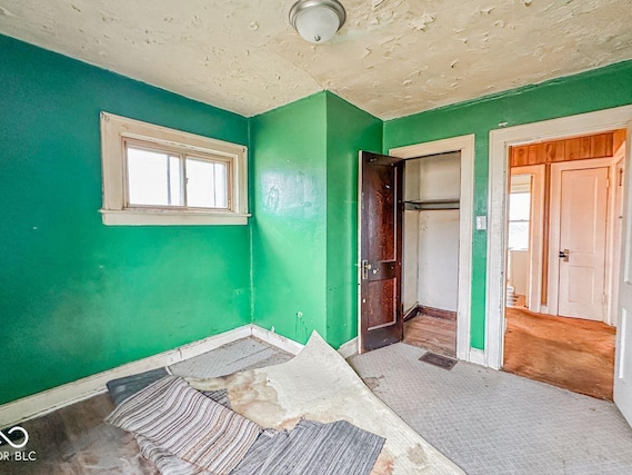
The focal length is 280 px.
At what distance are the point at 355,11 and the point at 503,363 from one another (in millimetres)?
3023

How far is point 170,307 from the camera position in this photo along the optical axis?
2.52 m

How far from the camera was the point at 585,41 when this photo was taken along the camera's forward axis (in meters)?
1.77

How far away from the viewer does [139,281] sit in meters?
2.33

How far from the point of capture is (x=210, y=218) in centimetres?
277

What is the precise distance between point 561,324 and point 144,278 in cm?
480

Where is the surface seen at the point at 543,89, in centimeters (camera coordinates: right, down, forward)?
(184, -120, 228)

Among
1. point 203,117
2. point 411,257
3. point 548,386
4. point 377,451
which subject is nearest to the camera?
point 377,451

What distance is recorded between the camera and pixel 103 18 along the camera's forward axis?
5.16 feet

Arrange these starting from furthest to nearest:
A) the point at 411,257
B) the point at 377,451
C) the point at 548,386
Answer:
1. the point at 411,257
2. the point at 548,386
3. the point at 377,451

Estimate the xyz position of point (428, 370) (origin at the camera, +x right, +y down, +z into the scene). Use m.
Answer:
(0.98, 1.17, 2.46)

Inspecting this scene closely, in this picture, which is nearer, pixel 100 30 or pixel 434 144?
pixel 100 30

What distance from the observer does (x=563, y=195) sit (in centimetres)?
386

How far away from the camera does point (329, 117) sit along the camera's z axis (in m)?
2.49

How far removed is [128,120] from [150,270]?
4.06 ft

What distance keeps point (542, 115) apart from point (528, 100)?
173mm

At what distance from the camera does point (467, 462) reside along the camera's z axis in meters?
1.51

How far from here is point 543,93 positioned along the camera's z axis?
7.49ft

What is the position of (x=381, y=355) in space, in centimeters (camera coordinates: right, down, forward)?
(64, 116, 275)

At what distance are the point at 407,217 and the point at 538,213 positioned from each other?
6.41 feet

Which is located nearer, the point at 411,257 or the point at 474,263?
the point at 474,263

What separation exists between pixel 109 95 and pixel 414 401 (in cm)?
325

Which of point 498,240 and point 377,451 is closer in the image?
point 377,451
